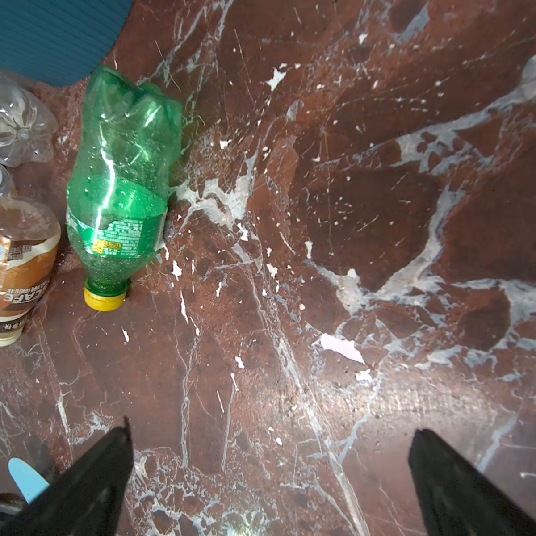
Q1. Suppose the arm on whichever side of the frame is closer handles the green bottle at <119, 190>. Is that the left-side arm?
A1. yes

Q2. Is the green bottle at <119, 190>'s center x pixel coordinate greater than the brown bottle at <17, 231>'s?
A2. yes

